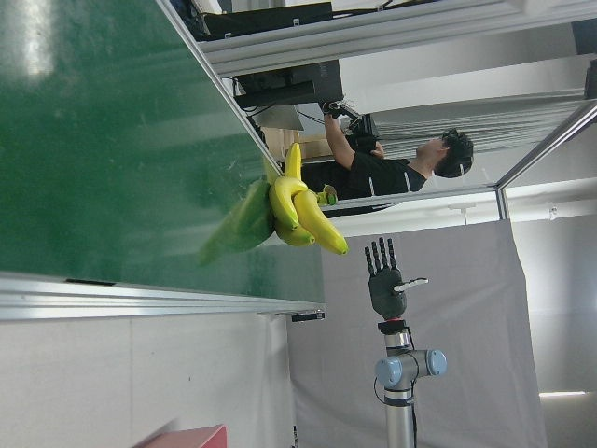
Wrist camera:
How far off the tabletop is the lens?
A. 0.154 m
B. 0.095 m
A

